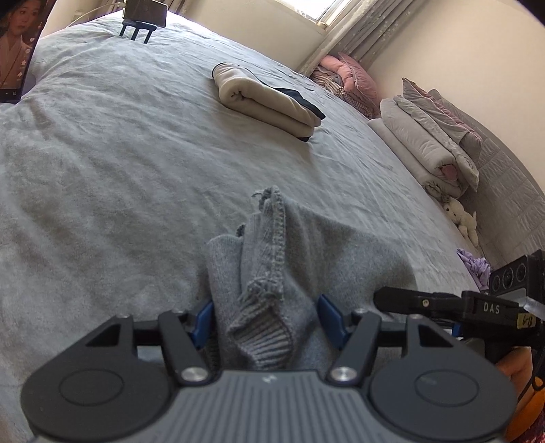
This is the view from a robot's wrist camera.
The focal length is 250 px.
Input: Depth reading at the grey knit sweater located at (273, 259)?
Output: Somewhere near 13.0 centimetres.
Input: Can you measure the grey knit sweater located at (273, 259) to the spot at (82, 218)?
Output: Just about 12.2 centimetres.
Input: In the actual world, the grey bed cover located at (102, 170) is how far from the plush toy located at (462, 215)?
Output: Around 146.9 centimetres, point to point.
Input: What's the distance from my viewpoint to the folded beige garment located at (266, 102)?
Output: Its depth is about 37.5 centimetres.
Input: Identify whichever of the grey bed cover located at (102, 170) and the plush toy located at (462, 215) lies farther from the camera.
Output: The plush toy is further away.
